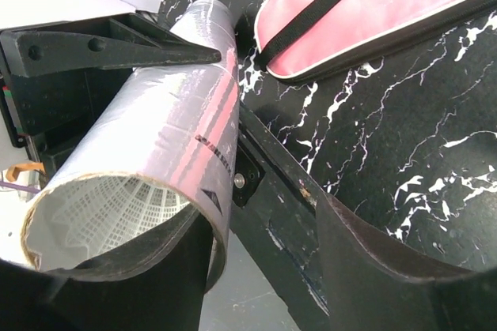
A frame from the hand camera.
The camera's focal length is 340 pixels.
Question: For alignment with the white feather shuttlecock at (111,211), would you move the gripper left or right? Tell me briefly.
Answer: Left, as far as I can tell.

